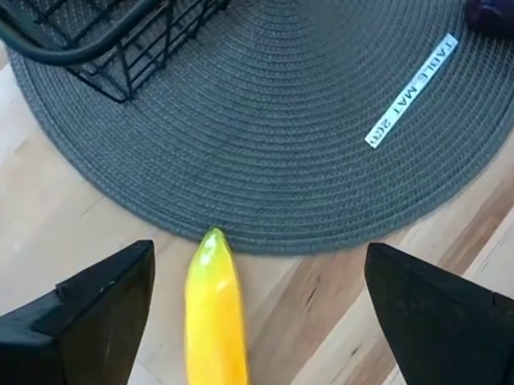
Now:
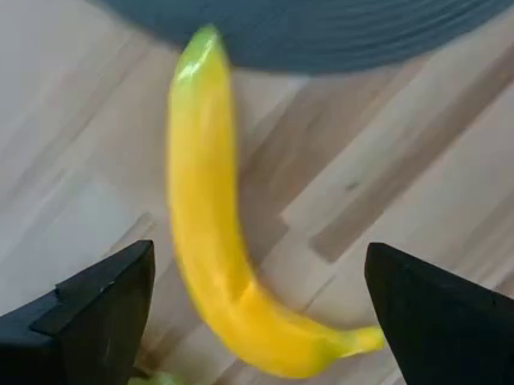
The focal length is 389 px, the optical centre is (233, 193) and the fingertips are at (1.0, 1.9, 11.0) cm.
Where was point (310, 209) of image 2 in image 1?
[318, 377]
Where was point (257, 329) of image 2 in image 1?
out of view
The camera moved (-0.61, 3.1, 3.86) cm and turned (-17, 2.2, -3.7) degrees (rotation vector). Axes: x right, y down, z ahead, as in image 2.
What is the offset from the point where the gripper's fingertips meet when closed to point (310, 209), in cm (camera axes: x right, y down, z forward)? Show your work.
Match in image 1: (318, 377)
Lens distortion: small
Without the rotation = (318, 377) rotated by (17, -2.2, 3.7) degrees = (288, 253)
Shift in y = 253 - 209 = 44 px
Pixels from centre = 253 - 193 = 60 px
Depth = (focal length * move down - pixels from centre * move ahead) / shift = (389 * 3.1 - 60 * 3.86) / 44 = (1205.9 - 231.6) / 44 = 974.3 / 44 = 22.1 cm
Right of the camera = (x - centre x) * depth / focal length = (310 - 233) * 22.1 / 389 = 4.4 cm
Down from the camera = (y - centre y) * depth / focal length = (209 - 193) * 22.1 / 389 = 0.9 cm
From the fingertips = (right, down, depth) - fingertips = (4.4, 0.9, 22.1) - (1.0, 1.9, 11.0) = (3.4, -1.0, 11.1) cm
Would the fingertips close on that exact spot? no
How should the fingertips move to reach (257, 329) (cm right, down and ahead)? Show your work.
Match in image 1: out of view, so can't triangulate
Depth ~ 19.4 cm
Right of the camera = (x - centre x) * depth / focal length = (257 - 233) * 19.4 / 389 = 1.2 cm
Down from the camera = (y - centre y) * depth / focal length = (329 - 193) * 19.4 / 389 = 6.8 cm
From the fingertips = (right, down, depth) - fingertips = (1.2, 6.8, 19.4) - (1.0, 1.9, 11.0) = (0.2, 4.9, 8.4) cm
Would the fingertips close on that exact spot? no
